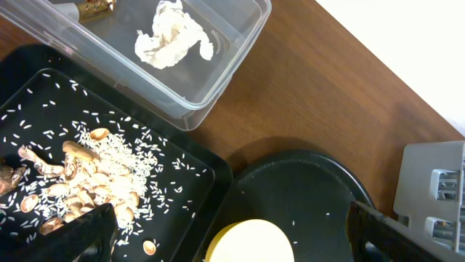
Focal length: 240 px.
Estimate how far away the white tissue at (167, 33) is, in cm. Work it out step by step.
Physical size ~ 7.9 cm
Endpoints: (136, 39), (201, 27)
Size in the image = sqrt((201 - 136)**2 + (39 - 27)**2) = 66 px
Depth = focal length * physical size / size in the image = 240 * 7.9 / 66 = 28.7 cm
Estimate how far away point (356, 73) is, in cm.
50.4
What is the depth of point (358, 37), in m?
0.524
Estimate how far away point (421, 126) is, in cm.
57.2
